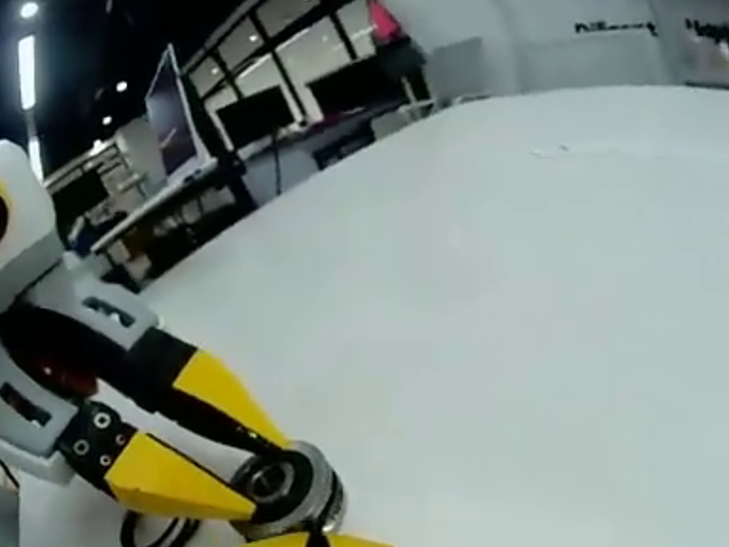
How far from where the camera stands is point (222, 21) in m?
3.073

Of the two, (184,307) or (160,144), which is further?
(160,144)

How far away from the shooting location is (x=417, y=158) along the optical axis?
56.4 cm

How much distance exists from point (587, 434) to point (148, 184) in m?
4.223

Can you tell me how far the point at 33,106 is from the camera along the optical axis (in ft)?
7.257

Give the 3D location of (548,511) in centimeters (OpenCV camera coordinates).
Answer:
(5.9, 7.0, 9.8)

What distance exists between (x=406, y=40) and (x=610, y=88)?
1565mm

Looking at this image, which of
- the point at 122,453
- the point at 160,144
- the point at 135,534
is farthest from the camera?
the point at 160,144

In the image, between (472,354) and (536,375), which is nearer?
(536,375)

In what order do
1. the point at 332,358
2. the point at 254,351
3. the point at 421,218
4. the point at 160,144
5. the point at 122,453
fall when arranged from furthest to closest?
the point at 160,144 > the point at 421,218 > the point at 254,351 > the point at 332,358 > the point at 122,453

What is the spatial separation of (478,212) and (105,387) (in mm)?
350

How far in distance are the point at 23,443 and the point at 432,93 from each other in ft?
7.812

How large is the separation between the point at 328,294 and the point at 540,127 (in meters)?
0.438

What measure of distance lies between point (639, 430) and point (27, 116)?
400.1 centimetres

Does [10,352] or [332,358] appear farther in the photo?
[332,358]

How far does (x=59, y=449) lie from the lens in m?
0.089

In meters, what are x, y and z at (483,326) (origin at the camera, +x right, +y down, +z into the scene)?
(0.059, 0.025, 0.189)

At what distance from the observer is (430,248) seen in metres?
0.286

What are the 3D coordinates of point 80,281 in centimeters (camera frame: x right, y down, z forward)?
(-11.9, -0.1, 13.9)

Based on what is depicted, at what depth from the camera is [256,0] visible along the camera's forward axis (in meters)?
2.946

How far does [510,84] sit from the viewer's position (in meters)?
1.830

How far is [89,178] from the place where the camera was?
2.559 m

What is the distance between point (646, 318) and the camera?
15.0 centimetres
